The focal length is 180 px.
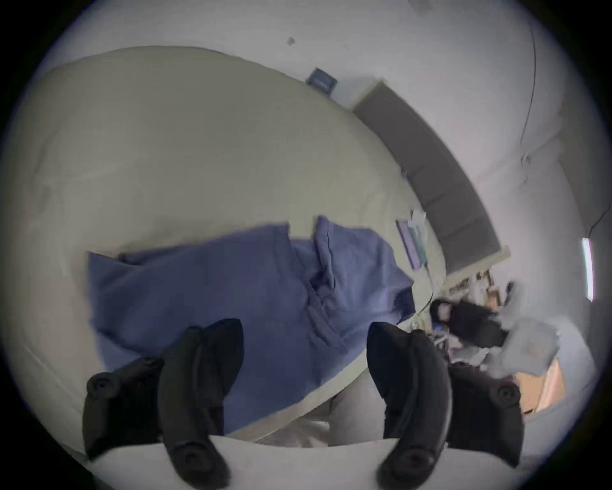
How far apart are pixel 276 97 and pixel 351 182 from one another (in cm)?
33.5

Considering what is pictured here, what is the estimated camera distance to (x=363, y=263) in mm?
264

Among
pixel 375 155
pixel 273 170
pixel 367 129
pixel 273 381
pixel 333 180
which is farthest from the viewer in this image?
pixel 367 129

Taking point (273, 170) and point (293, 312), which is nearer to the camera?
point (293, 312)

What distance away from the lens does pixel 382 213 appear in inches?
17.89

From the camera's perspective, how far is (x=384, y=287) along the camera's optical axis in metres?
0.248

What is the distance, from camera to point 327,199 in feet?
1.042

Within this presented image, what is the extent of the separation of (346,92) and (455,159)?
2.579 feet

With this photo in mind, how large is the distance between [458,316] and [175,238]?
339 millimetres

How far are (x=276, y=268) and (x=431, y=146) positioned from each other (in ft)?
2.960

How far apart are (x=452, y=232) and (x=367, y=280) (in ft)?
2.124

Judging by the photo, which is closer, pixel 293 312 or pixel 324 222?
pixel 293 312

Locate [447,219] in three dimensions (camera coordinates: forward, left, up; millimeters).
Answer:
(616, -604, 112)

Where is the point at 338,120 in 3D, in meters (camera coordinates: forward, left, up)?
(0.607, -0.131, 0.503)

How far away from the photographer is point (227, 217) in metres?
0.187

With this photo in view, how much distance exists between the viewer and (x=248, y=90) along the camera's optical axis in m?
0.334

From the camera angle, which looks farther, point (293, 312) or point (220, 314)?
point (293, 312)

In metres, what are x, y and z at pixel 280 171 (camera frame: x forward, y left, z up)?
(0.270, 0.042, 0.118)

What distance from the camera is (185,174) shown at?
6.67 inches

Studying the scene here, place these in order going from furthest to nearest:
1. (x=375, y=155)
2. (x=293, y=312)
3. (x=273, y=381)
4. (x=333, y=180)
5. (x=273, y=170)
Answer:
(x=375, y=155) → (x=333, y=180) → (x=273, y=170) → (x=293, y=312) → (x=273, y=381)

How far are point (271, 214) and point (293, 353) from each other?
0.166m

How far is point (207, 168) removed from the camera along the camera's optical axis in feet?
0.626

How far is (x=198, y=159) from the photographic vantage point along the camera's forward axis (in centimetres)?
18.6
